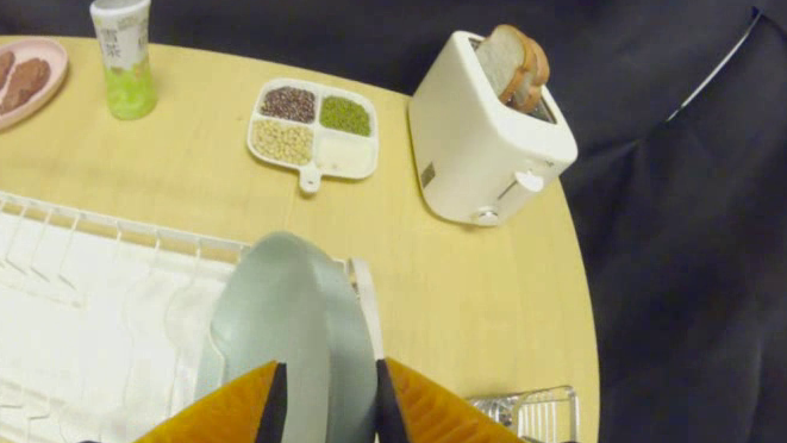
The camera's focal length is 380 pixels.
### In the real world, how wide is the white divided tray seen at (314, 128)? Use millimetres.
About 171 millimetres.

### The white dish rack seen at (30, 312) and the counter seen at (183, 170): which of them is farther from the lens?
The counter.

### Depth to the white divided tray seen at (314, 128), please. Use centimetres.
About 48.7 centimetres.

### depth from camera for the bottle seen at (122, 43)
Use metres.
About 0.322 metres.

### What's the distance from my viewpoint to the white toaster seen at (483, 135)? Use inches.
About 14.2 inches.

